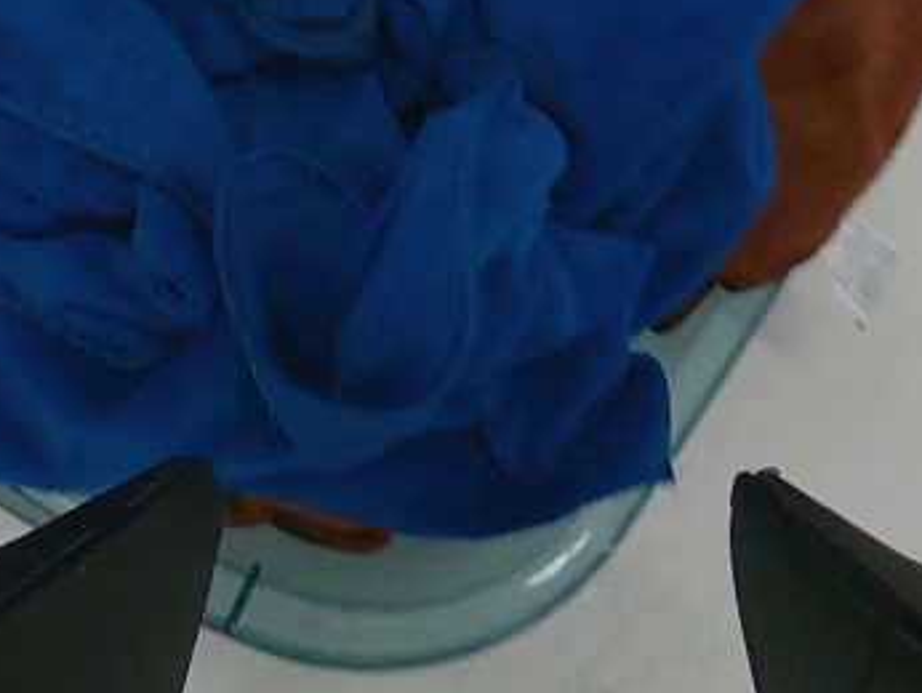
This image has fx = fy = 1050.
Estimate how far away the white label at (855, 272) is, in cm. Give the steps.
Physical span ≈ 2.9 cm
Endpoints: (842, 299), (875, 233)
Span in the image = √((875 − 842)² + (299 − 233)²) = 74 px
Distance from the camera = focal length × physical span / span in the image = 1050 × 2.9 / 74 = 41.1 cm
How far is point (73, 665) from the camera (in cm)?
10.2
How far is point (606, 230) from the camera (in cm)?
26.9
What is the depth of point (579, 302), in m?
0.268
